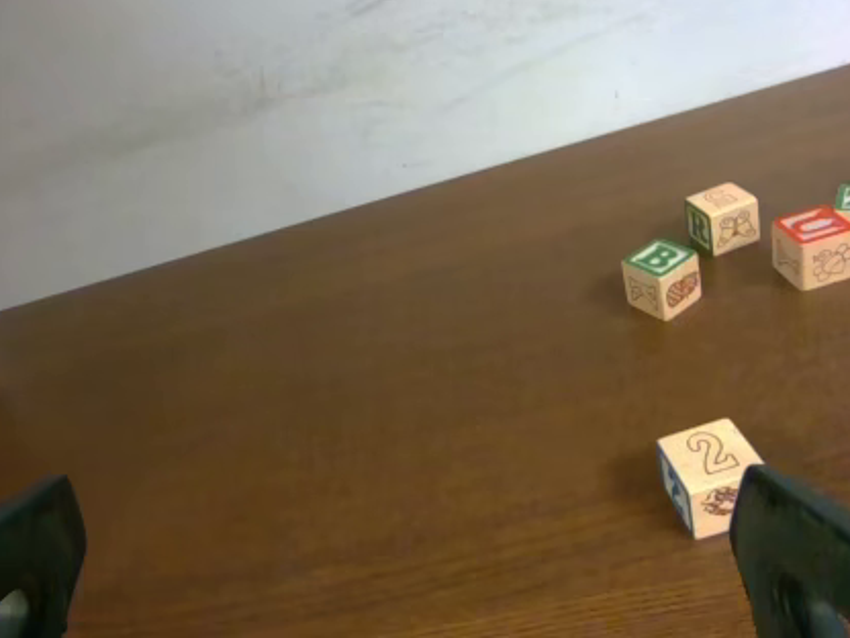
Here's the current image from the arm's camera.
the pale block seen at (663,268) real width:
4.0 cm
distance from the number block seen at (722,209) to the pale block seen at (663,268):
6.6 cm
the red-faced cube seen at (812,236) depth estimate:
34.5 cm
